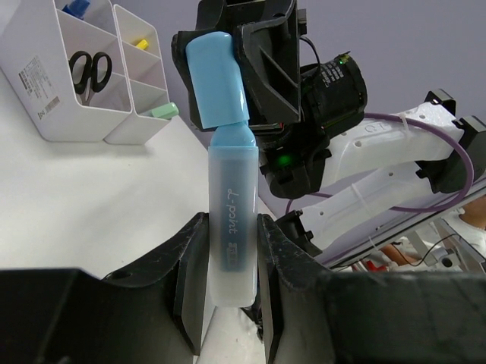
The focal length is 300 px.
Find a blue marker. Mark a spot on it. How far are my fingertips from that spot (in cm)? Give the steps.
Where the fingertips would meet: at (233, 218), depth ≈ 14.9 cm
Blue marker: at (213, 66), depth ≈ 12.6 cm
Ahead = object depth - fingertip depth = 12.6 - 14.9 = -2.3 cm
Right of the fingertips ≈ -0.8 cm
Down from the fingertips ≈ -6.7 cm
Straight-line distance = √(ahead² + right² + down²) = √((-2.3)² + (-0.8)² + (-6.7)²) = 7.1 cm
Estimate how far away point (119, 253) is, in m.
0.348
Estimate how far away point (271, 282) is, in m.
0.065
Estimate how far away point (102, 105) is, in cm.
41.9
